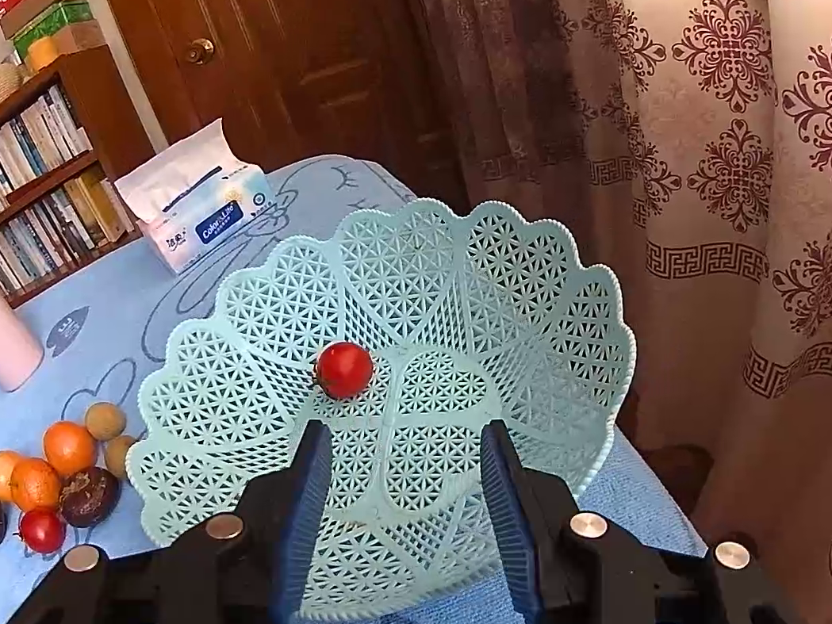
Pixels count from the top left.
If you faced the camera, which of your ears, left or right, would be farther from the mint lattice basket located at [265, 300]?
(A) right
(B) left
B
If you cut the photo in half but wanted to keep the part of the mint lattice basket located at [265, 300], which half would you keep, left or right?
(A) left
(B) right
A
